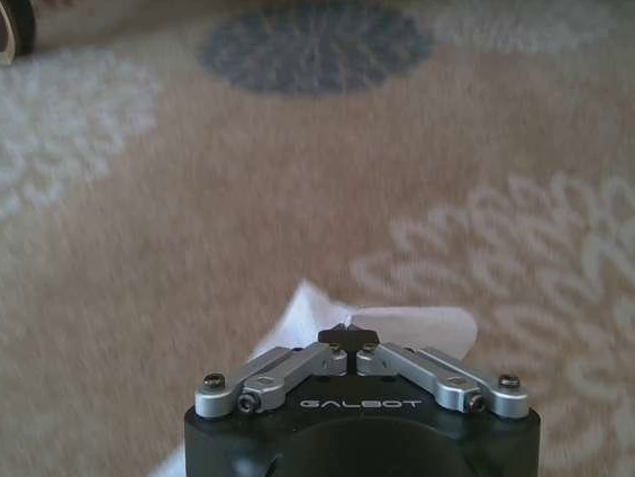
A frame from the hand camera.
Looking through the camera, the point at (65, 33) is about 27.6 inches away.
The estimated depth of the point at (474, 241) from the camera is 15.1 inches.
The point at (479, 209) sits 16.2 inches from the camera.
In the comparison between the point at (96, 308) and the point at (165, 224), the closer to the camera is the point at (96, 308).
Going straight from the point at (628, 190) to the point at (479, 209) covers 5.9 inches.
